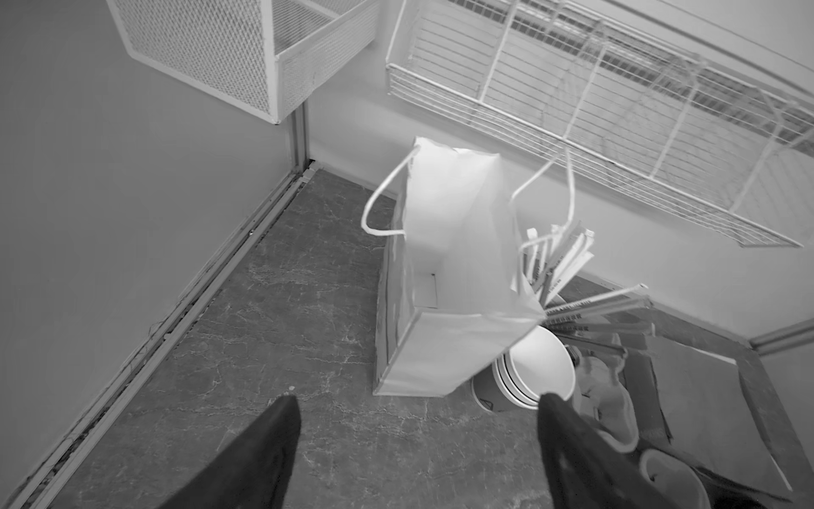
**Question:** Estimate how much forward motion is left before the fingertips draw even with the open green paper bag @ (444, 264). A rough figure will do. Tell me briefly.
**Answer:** Looks like 386 millimetres.

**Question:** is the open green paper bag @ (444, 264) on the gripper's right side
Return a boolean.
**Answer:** true

